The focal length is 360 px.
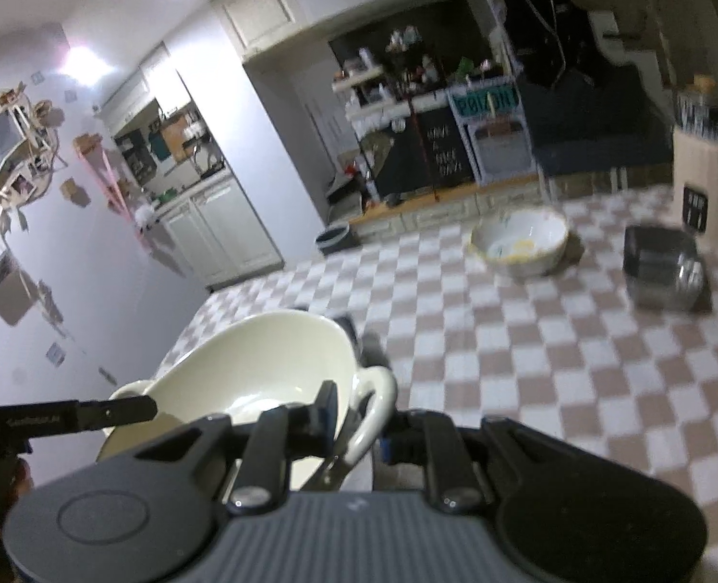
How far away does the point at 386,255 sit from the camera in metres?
0.650

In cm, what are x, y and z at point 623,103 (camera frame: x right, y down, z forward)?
(140.1, -103.1, 132.2)

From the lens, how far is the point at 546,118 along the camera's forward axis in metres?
1.540

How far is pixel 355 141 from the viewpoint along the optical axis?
2.388 meters

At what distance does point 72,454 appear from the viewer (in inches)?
27.03

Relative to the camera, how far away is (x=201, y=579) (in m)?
0.033

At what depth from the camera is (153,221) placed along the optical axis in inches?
44.84

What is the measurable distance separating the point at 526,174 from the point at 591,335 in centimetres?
181.2

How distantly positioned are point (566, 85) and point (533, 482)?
79.47 inches

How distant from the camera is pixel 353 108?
1.928 meters

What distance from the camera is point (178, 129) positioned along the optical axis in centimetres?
242.0

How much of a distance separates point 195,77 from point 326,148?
3.519 feet

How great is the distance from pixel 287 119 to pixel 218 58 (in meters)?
0.625

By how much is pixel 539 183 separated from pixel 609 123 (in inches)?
23.05

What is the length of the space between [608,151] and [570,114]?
11.00 inches

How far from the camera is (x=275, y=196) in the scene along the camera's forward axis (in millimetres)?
2260

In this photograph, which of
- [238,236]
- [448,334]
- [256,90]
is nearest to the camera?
[448,334]

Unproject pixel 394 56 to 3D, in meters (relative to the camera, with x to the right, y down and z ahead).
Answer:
(0.202, -1.363, 1.744)

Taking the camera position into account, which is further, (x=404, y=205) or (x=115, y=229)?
(x=404, y=205)

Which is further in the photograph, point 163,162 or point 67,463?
point 163,162

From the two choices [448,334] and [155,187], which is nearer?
[448,334]

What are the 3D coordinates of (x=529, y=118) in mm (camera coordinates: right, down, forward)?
(891, -920, 1577)

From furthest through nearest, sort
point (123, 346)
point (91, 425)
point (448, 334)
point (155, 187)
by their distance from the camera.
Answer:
point (155, 187) > point (123, 346) > point (448, 334) > point (91, 425)
